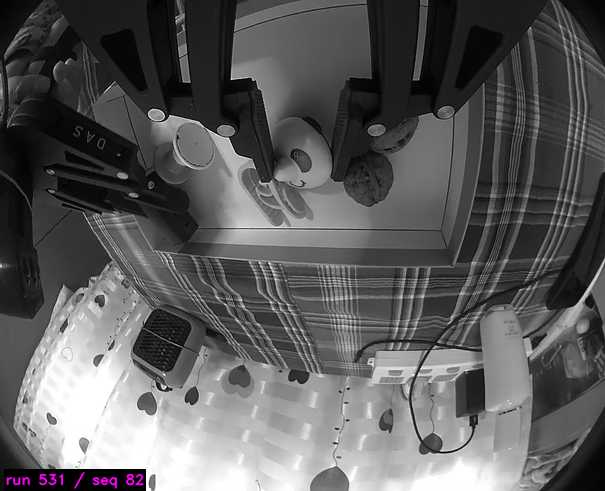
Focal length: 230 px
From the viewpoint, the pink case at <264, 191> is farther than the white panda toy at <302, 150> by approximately 0.03 m.
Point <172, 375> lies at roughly 0.26 m from the camera.
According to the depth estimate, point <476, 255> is 0.14 m from the camera.
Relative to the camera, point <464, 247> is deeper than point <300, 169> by 0.03 m.
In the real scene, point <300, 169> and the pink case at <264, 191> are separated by 0.04 m, point to point.
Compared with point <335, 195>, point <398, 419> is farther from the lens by 0.14 m.
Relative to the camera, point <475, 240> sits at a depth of 0.14 m.
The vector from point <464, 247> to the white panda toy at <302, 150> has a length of 0.14 m.
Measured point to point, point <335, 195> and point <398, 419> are 0.41 m apart.
